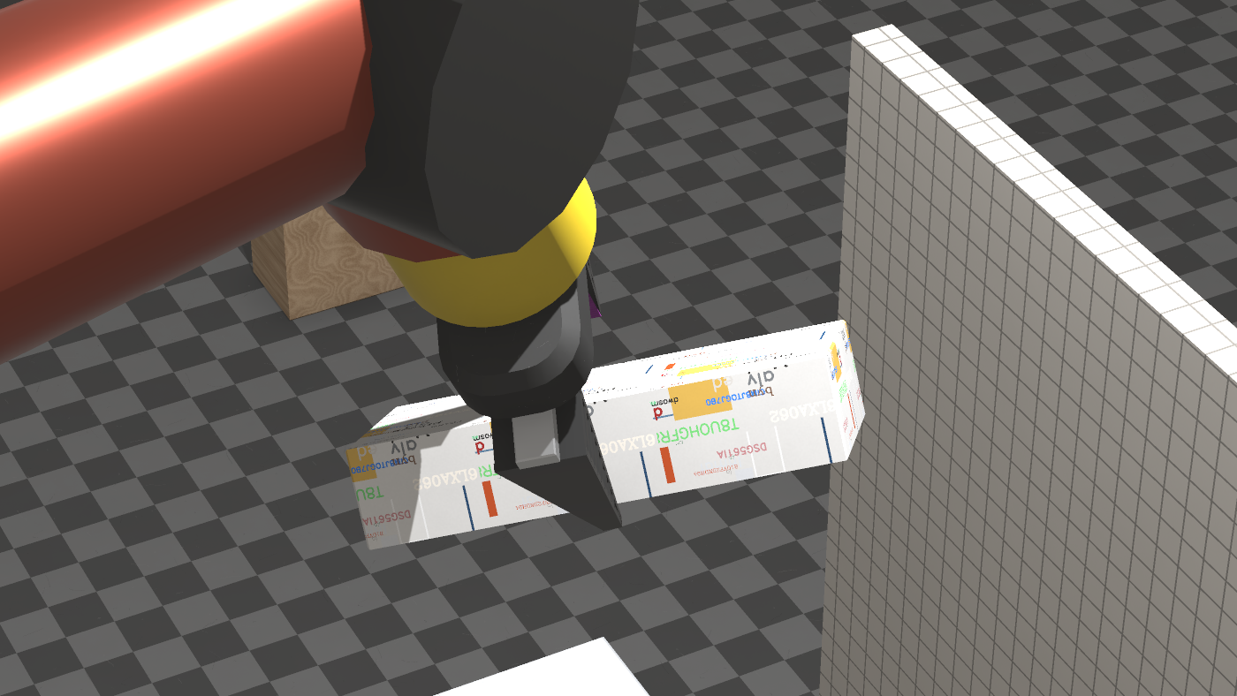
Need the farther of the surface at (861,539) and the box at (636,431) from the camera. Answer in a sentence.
The surface at (861,539) is the more distant one.
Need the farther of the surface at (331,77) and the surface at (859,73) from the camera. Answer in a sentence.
The surface at (859,73) is the more distant one.
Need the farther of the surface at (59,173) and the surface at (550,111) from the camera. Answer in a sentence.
The surface at (550,111) is the more distant one.
